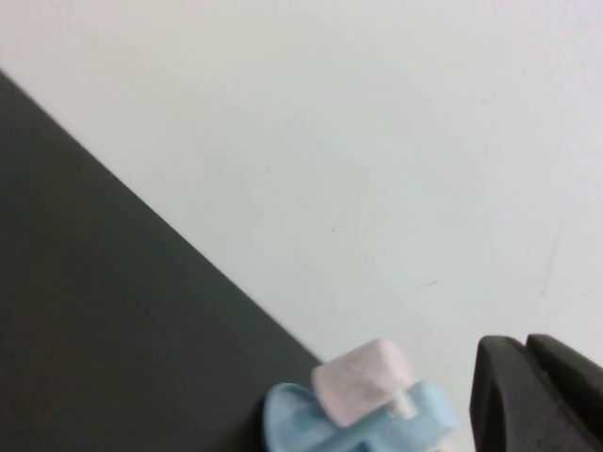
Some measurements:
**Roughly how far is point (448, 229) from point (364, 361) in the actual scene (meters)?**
0.229 meters

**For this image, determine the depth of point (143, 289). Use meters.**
0.626 meters

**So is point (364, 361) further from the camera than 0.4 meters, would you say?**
yes

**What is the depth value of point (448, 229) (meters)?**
0.755 meters

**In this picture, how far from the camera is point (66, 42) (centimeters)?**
63.8 centimeters

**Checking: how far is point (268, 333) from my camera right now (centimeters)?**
81.4 centimeters

